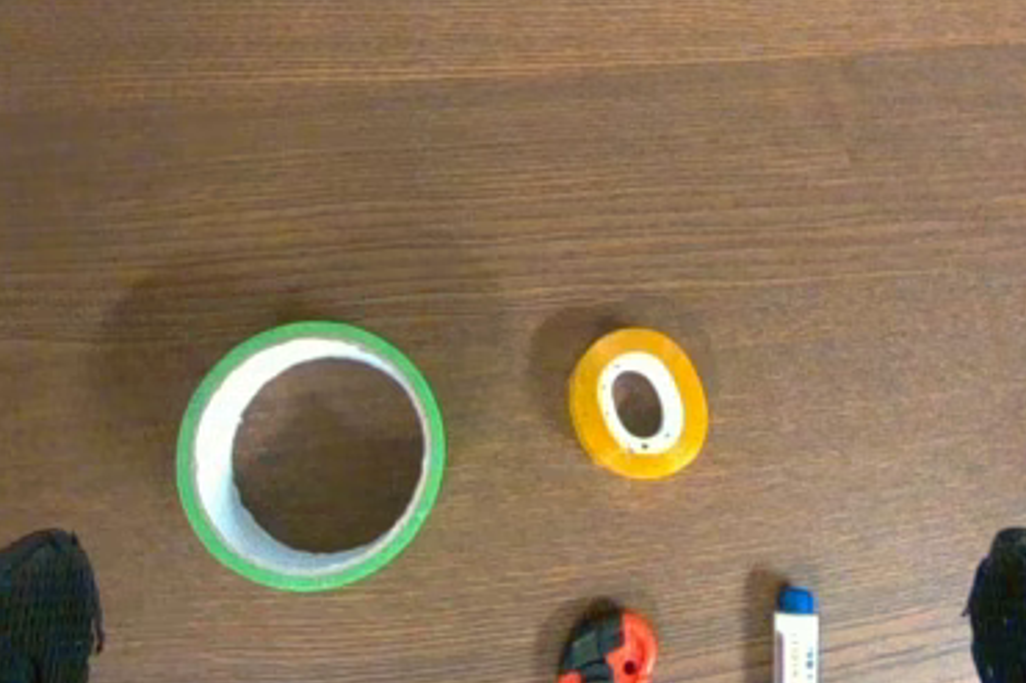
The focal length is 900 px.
Measured point to point, the green tape seen at (294, 347) and the marker seen at (797, 609) are 21.3 centimeters apart.
In reality, the green tape seen at (294, 347) is 8.9 centimeters wide.
